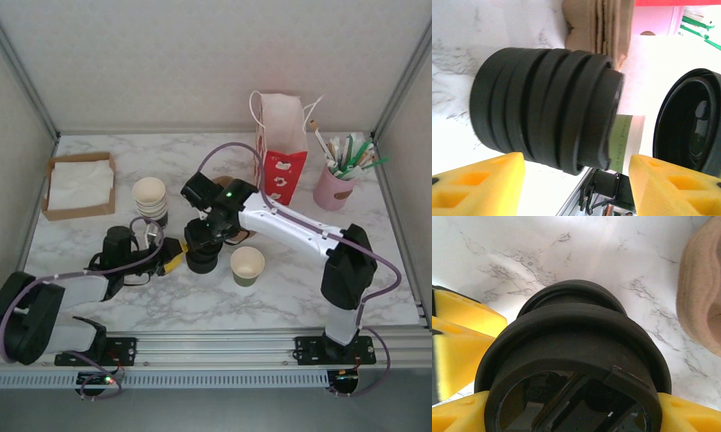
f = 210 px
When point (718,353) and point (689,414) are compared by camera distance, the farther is point (718,353).
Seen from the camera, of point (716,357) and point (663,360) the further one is point (716,357).
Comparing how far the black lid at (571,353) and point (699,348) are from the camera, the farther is point (699,348).
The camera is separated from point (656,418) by 3.0 inches.
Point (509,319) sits 9.3 inches from the camera.
